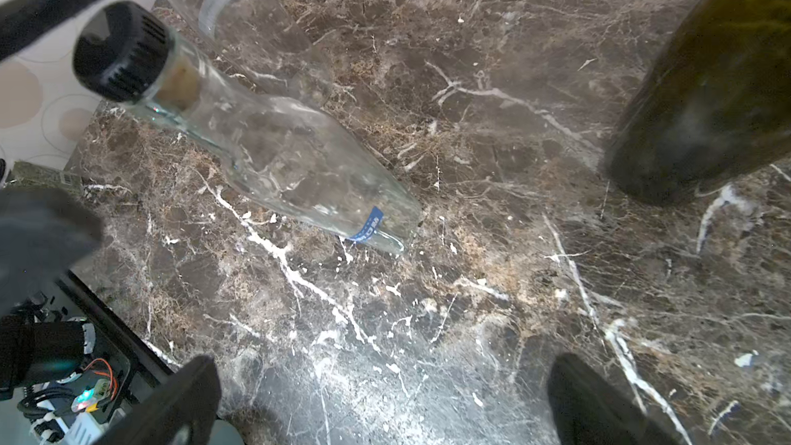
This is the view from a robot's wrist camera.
What's the offset between my fingertips and the dark green corked wine bottle, per axis of my own frame (millimeters)?
Answer:
146 millimeters to the right, then 61 millimeters up, then 74 millimeters forward
Does the blue label lie closer than 300 millimeters to the tips of the claw?
Answer:
Yes
